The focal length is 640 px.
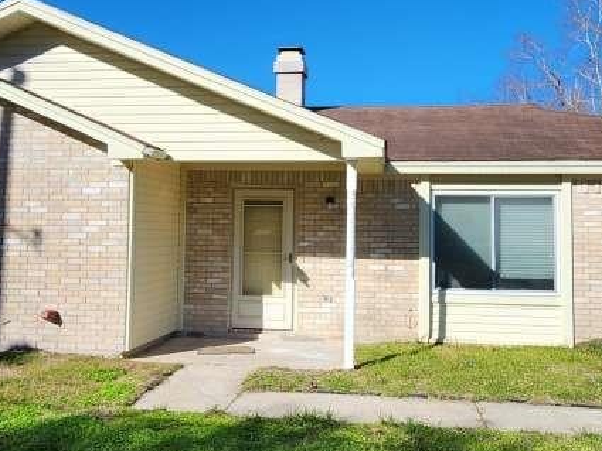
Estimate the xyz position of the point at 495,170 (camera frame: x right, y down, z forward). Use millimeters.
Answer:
(2815, -815, 9160)

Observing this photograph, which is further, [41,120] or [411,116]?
[411,116]

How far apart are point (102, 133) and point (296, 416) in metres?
4.38

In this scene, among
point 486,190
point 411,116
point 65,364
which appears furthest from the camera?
point 411,116

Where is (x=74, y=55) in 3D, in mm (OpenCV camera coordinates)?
(-3278, -2488, 9310)

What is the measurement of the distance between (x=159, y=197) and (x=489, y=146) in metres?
5.06

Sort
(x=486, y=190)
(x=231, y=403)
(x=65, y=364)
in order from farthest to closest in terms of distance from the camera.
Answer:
(x=486, y=190) > (x=65, y=364) > (x=231, y=403)

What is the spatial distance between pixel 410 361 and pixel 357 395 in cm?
170

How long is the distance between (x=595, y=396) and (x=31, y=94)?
24.7 feet

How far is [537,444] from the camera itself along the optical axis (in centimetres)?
508

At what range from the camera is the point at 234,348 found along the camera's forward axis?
8.92 m

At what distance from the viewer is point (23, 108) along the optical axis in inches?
331

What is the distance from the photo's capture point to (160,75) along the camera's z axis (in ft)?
29.4

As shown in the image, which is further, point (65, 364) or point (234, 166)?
point (234, 166)

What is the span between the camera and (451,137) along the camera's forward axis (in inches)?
413

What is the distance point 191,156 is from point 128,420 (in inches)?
161

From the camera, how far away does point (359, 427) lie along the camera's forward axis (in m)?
5.52

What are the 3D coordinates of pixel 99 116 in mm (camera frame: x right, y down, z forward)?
(-2847, -1570, 9141)

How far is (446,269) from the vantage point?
9.50 m

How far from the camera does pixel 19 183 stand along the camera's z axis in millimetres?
8429

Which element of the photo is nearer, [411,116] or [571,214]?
[571,214]

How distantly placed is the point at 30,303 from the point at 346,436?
16.5 feet

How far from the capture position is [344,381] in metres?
7.17
